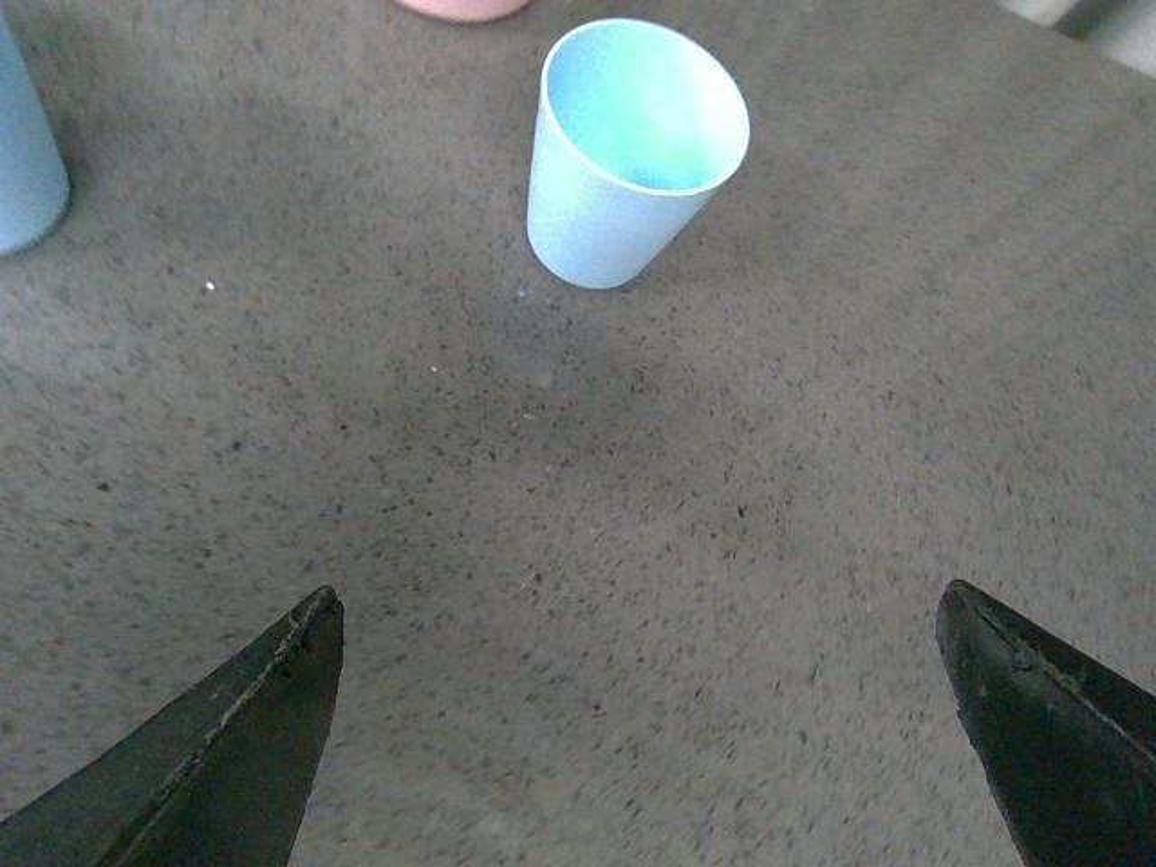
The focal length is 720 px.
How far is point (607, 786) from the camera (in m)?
0.250
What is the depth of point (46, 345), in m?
0.249
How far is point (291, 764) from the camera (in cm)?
8.4
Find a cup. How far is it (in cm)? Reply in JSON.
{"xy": [643, 125], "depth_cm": 29.0}
